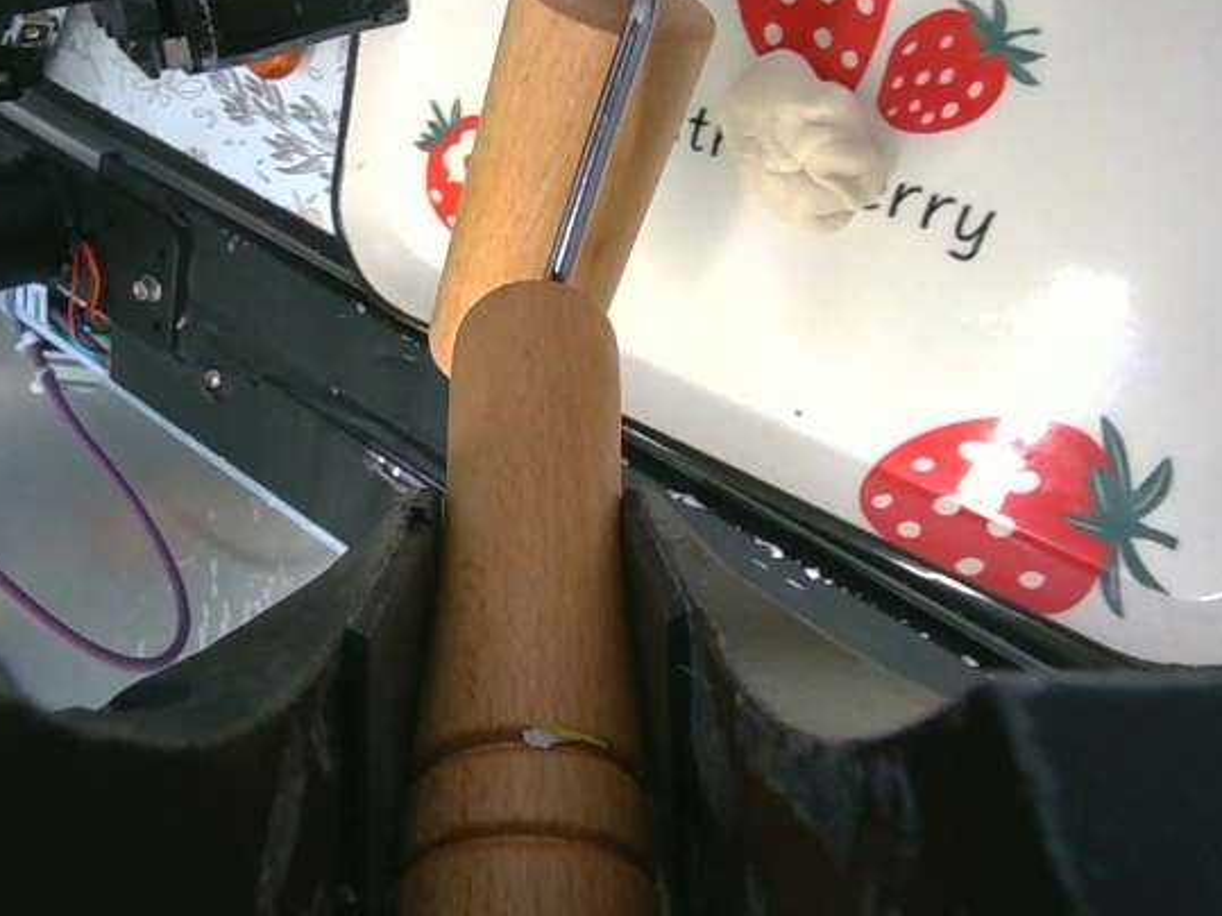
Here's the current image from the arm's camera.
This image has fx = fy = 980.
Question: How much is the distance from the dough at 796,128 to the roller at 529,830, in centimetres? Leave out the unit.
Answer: 23.9

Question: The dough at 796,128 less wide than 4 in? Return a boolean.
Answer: true

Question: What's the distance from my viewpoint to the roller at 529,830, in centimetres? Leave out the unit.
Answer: 9.7

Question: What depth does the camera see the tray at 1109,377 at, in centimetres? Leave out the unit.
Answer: 27.4

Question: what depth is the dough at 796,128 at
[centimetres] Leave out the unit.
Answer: 28.8

